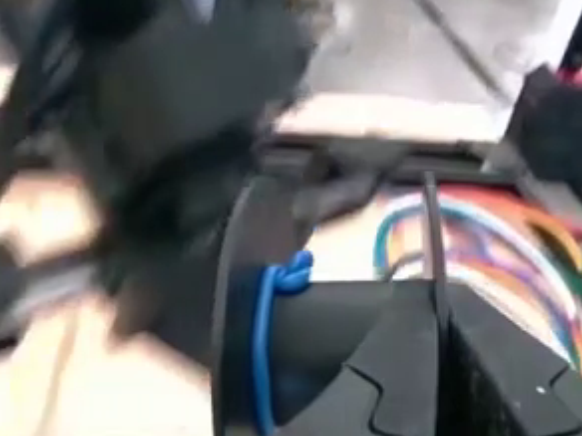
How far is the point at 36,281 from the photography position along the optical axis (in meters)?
0.203

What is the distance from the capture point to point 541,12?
3.771 meters

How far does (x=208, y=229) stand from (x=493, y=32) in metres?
3.471

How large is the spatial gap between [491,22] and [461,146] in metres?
3.097

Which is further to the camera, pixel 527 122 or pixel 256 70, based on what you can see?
pixel 527 122

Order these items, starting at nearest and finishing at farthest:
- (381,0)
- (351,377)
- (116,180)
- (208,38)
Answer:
(351,377) → (208,38) → (116,180) → (381,0)

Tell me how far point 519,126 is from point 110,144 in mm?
2093

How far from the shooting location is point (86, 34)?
0.738 feet

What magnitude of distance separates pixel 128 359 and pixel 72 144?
0.773ft

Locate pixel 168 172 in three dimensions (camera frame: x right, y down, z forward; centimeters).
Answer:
(-3.8, -1.5, 21.2)

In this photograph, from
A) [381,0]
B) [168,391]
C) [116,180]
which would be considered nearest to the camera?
[116,180]

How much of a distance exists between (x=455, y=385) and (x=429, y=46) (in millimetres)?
3173

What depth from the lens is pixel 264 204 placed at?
0.130m

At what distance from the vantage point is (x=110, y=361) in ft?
1.426

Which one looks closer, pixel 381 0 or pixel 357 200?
pixel 357 200

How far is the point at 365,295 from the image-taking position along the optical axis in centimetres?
11.8

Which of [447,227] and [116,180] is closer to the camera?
[116,180]

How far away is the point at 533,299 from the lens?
525 millimetres

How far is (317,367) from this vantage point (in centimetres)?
11.3

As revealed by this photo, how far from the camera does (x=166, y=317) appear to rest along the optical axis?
22.6 cm

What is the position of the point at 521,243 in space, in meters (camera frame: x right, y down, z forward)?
(0.214, 0.024, 0.575)

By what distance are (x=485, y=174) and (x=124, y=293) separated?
0.508 metres

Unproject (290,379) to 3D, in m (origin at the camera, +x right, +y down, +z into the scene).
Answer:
(0.000, 0.028, 0.115)
